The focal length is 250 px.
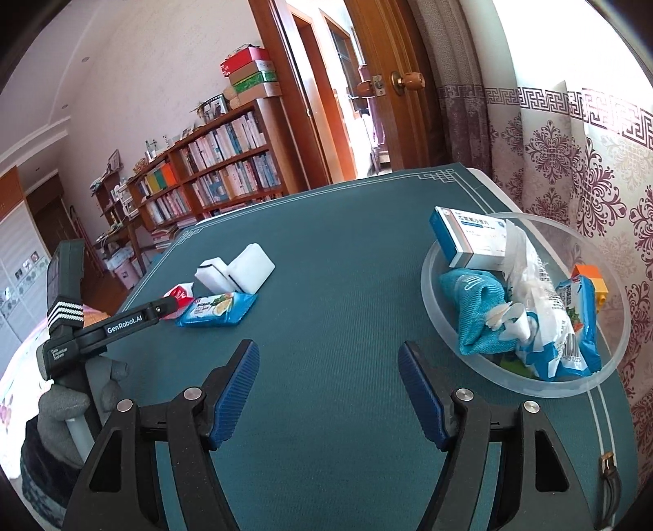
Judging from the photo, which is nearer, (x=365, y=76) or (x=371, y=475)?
(x=371, y=475)

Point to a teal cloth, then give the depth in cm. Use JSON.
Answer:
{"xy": [477, 310], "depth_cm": 13.1}

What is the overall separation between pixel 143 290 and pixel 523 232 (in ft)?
2.131

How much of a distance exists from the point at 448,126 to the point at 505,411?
94.5 centimetres

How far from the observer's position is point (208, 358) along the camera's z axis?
253mm

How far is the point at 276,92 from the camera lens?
1.072m

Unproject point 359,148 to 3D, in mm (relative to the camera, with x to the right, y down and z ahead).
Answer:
(374, -1487, 2634)

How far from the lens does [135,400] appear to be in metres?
0.223

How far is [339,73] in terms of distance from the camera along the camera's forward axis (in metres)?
2.096

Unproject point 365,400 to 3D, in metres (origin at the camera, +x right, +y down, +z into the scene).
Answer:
(0.029, 0.094, 0.174)

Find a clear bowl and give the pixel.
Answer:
(439, 326)

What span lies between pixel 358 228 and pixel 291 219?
0.506ft

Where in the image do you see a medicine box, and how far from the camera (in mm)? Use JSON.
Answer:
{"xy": [469, 237], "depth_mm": 204}

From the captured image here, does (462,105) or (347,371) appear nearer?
(347,371)

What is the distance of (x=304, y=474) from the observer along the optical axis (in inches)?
5.43

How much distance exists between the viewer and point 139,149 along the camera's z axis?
5.169 ft

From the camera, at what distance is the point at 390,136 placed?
0.542 meters

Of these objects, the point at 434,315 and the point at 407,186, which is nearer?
the point at 434,315

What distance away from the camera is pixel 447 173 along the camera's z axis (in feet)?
1.477

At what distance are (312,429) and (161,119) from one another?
2.190 meters
